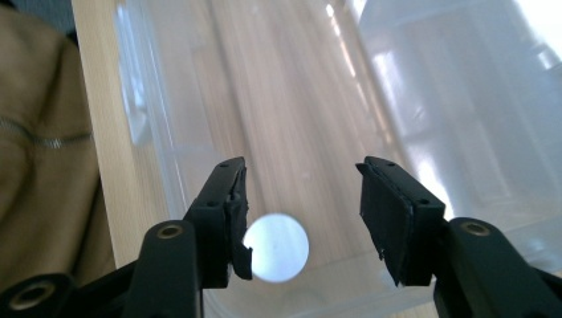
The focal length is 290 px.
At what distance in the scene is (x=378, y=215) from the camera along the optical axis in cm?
8.7

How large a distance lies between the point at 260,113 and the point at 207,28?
10.0cm

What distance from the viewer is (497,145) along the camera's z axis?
23.8 cm

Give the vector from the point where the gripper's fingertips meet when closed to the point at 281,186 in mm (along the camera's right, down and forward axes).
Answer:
(-8, 16, 126)

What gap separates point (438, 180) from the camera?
0.234 meters

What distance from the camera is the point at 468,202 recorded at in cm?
23.0

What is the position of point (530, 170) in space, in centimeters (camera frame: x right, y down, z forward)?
(20.4, 0.9, 23.3)

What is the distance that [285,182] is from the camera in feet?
0.784

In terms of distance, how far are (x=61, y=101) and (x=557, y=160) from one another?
44.9 cm

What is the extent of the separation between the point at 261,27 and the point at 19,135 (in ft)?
0.723

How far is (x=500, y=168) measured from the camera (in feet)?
0.769

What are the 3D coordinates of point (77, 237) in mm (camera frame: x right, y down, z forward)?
(-178, 69, 250)

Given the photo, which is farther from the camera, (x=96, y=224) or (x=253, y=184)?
(x=96, y=224)

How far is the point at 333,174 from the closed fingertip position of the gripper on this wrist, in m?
0.131

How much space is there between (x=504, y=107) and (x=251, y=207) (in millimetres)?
231

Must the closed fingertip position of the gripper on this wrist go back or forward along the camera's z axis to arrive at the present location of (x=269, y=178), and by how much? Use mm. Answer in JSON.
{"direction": "forward", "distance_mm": 128}

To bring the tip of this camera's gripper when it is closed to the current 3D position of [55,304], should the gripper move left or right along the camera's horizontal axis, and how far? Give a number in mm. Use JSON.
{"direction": "left", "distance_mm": 49}

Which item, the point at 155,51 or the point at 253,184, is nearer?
the point at 253,184

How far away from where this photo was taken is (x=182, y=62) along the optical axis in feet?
0.871

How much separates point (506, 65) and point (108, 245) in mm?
397

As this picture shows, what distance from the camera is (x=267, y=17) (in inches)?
10.65

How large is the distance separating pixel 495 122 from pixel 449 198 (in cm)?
7.8

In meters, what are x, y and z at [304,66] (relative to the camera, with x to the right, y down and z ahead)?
(0.021, -0.083, 0.259)

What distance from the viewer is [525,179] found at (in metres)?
0.232
